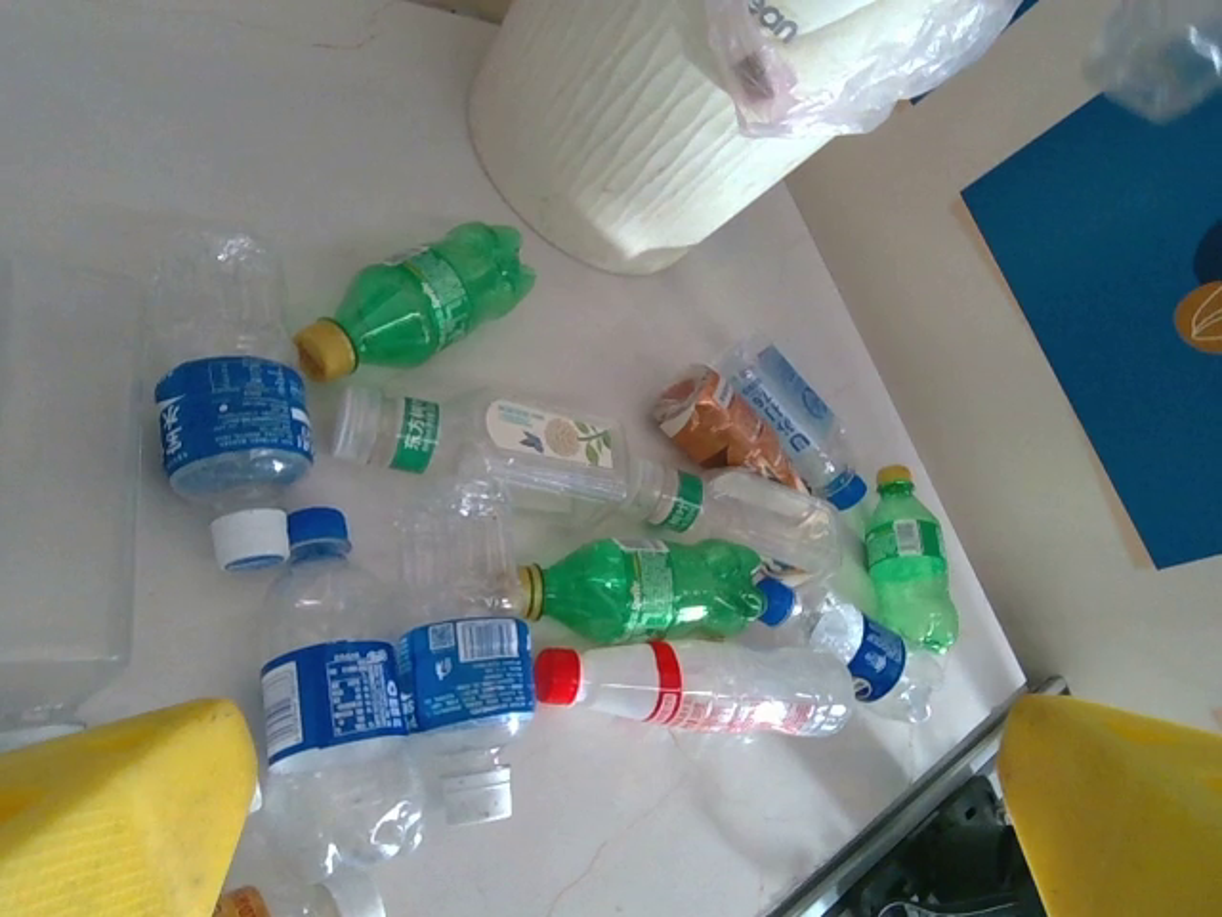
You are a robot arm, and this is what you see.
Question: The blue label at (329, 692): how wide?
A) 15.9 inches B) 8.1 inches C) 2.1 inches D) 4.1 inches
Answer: C

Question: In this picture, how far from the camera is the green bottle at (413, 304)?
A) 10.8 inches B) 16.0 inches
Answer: B

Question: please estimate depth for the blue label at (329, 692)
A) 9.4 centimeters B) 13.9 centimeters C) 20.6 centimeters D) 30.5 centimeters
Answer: D

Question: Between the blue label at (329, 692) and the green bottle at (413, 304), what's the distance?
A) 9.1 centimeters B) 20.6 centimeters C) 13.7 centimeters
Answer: B

